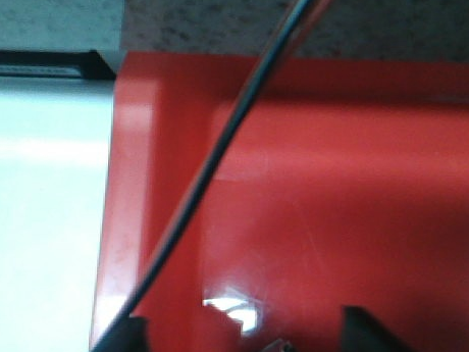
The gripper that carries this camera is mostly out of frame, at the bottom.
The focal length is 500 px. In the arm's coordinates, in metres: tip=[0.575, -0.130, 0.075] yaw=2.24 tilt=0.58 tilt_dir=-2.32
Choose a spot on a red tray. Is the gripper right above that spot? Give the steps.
Red tray: pixel (397, 189)
Spot straight below the gripper: (262, 342)
Offset right in the picture ≈ 0.046 m
Offset up in the picture ≈ 0.047 m
Picture right, in the arm's axes = (cos(yaw), sin(yaw)) = (cos(2.24), sin(2.24)) = (-0.620, 0.784)
Picture up, in the arm's axes = (-sin(yaw), cos(yaw)) = (-0.784, -0.620)
Move = offset right × picture right + offset up × picture up = 0.046 × (-0.620, 0.784) + 0.047 × (-0.784, -0.620) = (-0.065, 0.007) m
Target = tip + move = (0.575, -0.130) + (-0.065, 0.007) = (0.510, -0.123) m
Distance to move = √((-0.065)² + 0.007²) = 0.065 m
Lined up (within 0.02 m)? 0.065 ≥ 0.02, so no
